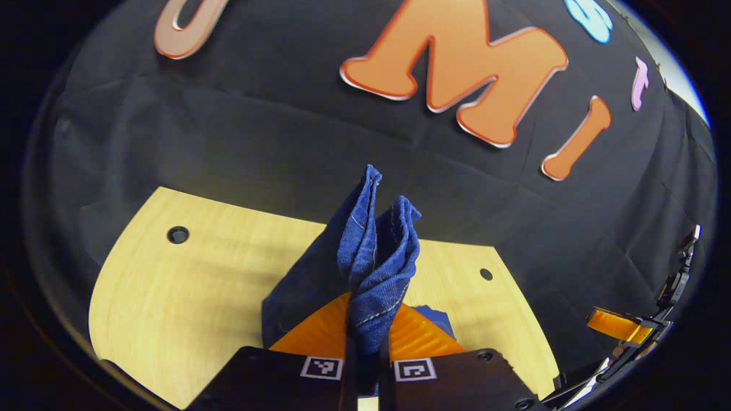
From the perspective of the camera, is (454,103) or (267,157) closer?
(454,103)

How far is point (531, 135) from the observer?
0.394m

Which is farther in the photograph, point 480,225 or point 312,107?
point 480,225

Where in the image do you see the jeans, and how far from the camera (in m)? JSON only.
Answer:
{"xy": [373, 258], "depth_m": 0.122}

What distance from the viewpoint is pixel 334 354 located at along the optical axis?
0.076 metres

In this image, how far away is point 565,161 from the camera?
0.467 metres

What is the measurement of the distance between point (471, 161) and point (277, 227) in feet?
1.610

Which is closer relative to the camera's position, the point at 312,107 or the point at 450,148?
the point at 312,107

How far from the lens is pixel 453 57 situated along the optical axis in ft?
0.851

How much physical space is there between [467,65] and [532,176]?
41.0 cm

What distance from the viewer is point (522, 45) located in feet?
0.733

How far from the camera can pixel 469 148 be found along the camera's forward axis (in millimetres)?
413

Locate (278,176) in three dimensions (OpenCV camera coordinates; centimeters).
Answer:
(-17.8, -6.7, 44.8)

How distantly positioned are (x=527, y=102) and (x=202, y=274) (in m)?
0.746

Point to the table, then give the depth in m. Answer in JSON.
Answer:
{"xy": [195, 294], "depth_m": 0.326}

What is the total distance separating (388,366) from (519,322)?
2.580 ft

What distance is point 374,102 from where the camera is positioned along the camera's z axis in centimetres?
32.9

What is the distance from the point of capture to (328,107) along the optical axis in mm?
332

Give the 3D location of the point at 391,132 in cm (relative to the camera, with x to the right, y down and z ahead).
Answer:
(4.4, -14.0, 37.4)
